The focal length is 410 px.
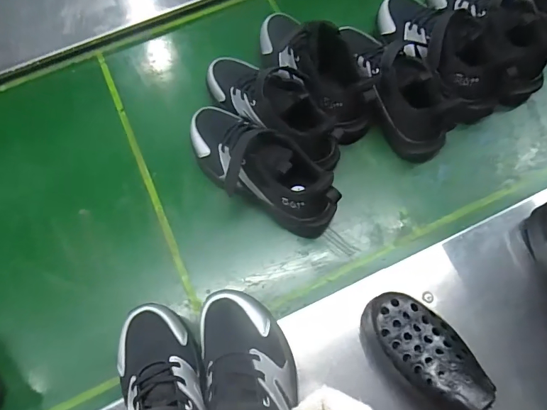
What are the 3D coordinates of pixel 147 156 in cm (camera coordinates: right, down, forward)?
(-20.0, -7.7, 63.7)

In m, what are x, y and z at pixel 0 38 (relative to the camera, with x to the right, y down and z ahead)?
(-0.476, -0.289, 0.695)

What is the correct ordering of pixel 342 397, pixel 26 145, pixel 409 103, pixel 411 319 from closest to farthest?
pixel 342 397 → pixel 411 319 → pixel 409 103 → pixel 26 145

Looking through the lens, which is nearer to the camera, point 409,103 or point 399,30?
point 409,103

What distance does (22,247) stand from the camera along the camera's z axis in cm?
57.1

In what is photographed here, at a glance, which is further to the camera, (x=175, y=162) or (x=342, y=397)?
(x=175, y=162)

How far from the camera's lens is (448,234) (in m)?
0.577

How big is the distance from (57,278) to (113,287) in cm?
7.8

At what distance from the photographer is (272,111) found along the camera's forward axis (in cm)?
55.8

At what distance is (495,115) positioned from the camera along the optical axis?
659 millimetres

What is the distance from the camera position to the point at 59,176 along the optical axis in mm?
621

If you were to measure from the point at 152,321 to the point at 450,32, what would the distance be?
1.854 ft

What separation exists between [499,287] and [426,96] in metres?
0.269

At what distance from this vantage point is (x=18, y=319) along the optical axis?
0.543 m

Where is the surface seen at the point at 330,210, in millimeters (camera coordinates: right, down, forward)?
(79, 7, 568)

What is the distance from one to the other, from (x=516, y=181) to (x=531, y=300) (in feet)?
0.595

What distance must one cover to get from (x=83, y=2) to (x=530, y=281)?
0.836m

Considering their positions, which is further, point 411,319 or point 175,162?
point 175,162

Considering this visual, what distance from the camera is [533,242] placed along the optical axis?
0.532m

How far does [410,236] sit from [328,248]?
11.9 centimetres

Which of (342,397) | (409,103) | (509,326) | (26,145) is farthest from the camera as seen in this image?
(26,145)

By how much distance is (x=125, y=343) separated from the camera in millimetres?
465

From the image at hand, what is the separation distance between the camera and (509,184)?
609 millimetres
